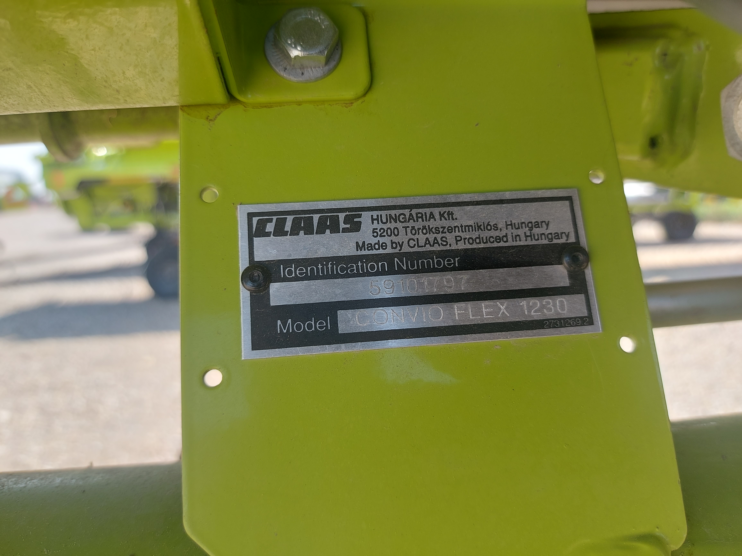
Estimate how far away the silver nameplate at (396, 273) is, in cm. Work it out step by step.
Edge pixels: (242, 282), (590, 262)
True size ≈ 10.0 cm
Apparent size = sqrt((590 - 242)^2 + (282 - 262)^2) = 349 px
Focal length ≈ 510 px
Depth = focal length * true size / apparent size = 510 * 10.0 / 349 = 14.6 cm
